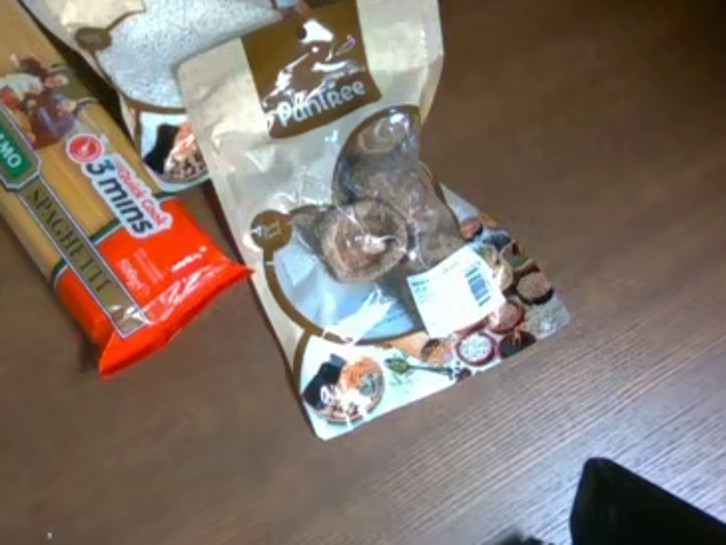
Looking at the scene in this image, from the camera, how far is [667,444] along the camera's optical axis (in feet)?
1.326

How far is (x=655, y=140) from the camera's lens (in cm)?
45.8

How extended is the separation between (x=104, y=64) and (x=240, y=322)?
178mm

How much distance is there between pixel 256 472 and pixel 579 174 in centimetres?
27.4

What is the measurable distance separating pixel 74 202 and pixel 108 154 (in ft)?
0.113

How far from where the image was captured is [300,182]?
363 mm

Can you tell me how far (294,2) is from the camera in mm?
420

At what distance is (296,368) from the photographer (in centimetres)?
36.3

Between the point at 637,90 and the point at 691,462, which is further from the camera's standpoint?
the point at 637,90

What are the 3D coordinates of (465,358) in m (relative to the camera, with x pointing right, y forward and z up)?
(0.056, 0.380, -0.048)

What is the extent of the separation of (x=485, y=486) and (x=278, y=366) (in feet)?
0.431

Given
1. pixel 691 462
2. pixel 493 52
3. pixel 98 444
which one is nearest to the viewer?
pixel 98 444

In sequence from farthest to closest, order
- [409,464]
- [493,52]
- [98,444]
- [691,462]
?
[493,52] → [691,462] → [409,464] → [98,444]

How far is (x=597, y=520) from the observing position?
0.096 meters

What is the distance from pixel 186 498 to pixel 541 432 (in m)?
0.202

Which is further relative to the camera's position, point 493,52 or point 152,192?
point 493,52

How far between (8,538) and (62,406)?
7.1 centimetres

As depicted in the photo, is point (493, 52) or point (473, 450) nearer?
point (473, 450)

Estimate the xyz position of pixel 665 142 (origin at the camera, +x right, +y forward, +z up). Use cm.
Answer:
(19.5, 45.9, 8.6)

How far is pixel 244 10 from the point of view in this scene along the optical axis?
0.403 metres

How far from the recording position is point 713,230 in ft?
1.470

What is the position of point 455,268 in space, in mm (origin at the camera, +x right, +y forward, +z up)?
(50, 373, 3)

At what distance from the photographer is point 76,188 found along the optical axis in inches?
13.15
